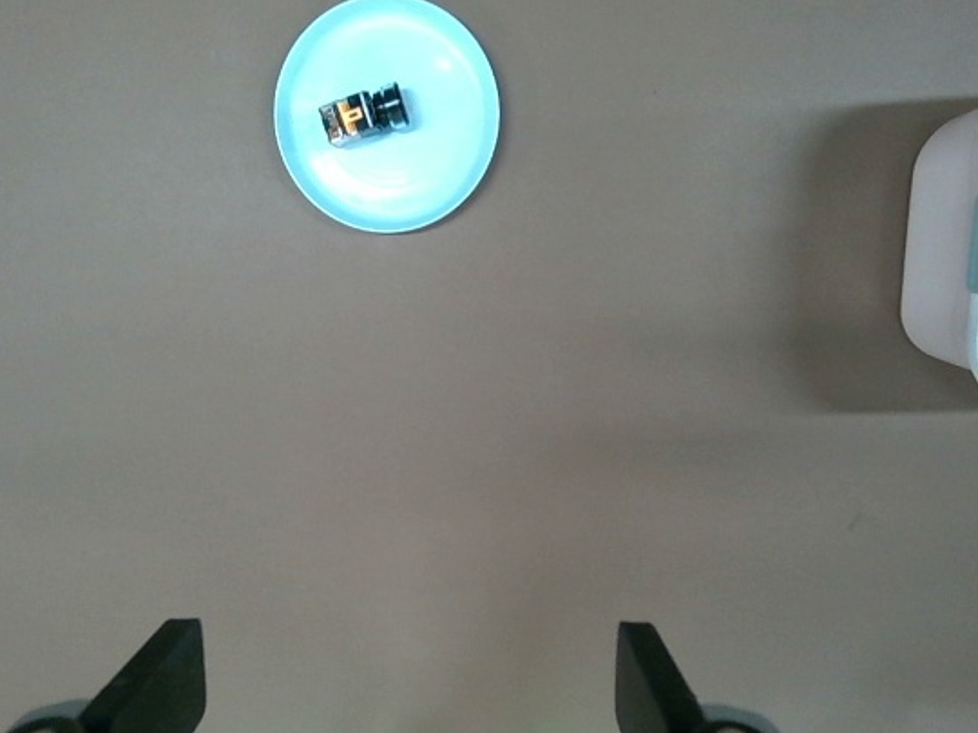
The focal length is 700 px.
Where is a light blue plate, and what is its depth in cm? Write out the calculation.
Position in the image: (399, 180)
Endpoints: (274, 114), (498, 114)
Apparent size = 498 − 274 = 224 px
Actual size ≈ 18.5 cm
Distance = focal length × actual size / apparent size = 700 × 18.5 / 224 = 57.8 cm
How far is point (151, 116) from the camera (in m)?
0.60
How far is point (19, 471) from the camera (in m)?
0.67
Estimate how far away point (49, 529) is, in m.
0.68
